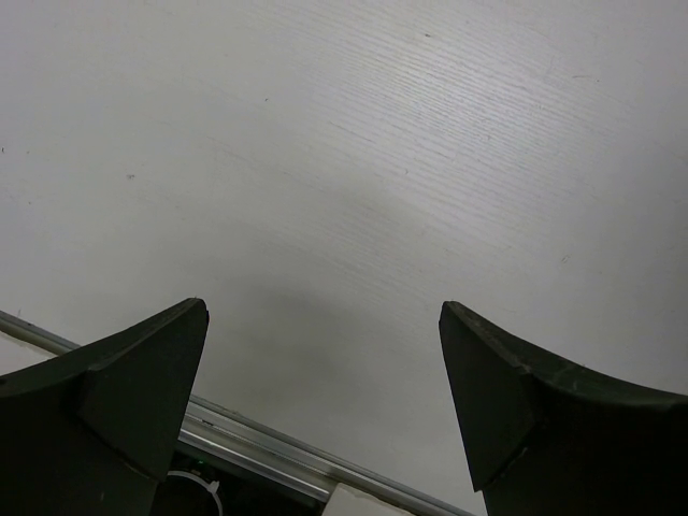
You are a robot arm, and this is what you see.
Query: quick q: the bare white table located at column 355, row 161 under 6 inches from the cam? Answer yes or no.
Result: No
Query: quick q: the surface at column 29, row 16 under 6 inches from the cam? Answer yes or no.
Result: No
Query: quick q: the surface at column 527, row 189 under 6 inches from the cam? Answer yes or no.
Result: No
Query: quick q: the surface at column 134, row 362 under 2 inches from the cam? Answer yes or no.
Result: No
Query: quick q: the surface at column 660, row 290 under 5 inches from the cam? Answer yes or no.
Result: No
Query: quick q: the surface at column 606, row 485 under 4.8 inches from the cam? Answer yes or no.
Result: Yes
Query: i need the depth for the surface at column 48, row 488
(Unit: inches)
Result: 2.8
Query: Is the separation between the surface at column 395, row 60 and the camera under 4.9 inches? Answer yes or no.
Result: No
